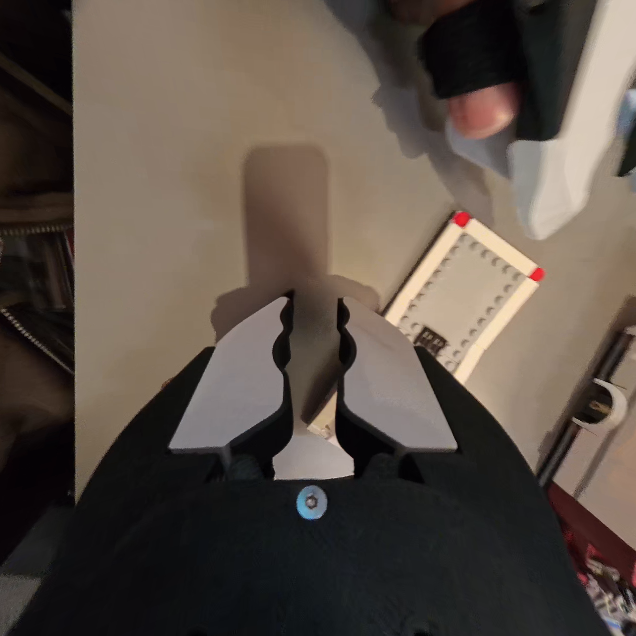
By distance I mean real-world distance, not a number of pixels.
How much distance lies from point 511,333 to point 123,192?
24.9 cm

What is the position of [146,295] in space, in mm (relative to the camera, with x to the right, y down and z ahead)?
(-104, -14, 163)

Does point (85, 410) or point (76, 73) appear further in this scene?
point (85, 410)

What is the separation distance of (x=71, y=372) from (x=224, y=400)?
17.0 centimetres

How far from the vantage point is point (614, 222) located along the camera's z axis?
15.9cm

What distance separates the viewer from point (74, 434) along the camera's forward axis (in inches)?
7.40

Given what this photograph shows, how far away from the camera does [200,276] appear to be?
0.161 meters

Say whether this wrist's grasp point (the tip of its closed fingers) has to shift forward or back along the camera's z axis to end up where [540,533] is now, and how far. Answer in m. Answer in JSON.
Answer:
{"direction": "back", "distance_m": 0.095}

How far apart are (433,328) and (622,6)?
12.6cm

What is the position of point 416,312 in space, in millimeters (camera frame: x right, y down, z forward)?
(59, -3, 159)

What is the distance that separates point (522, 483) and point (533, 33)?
10.8 centimetres

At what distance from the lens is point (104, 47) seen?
0.461 ft

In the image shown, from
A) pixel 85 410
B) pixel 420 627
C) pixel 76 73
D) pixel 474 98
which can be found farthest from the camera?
pixel 85 410

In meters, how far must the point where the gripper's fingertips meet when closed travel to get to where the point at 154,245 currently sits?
0.102

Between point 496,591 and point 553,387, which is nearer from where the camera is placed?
point 496,591

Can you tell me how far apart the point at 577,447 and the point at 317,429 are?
0.539ft

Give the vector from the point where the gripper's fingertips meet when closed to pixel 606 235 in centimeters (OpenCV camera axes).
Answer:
(17.4, -4.1, 1.6)

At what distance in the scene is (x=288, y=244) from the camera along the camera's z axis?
6.27 inches

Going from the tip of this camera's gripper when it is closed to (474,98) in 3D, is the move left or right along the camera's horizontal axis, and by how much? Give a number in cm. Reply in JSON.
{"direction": "right", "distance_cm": 5.4}

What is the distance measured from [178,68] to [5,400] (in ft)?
0.672

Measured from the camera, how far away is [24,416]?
0.159 meters

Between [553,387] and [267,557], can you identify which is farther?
[553,387]

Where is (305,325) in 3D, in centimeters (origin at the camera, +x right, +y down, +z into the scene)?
(-0.8, 0.5, 16.7)

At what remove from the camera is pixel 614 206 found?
6.20 inches

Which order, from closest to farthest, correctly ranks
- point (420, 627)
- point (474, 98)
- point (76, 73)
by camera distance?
point (420, 627)
point (474, 98)
point (76, 73)

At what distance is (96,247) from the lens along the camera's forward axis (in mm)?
157

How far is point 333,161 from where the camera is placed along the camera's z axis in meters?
0.152
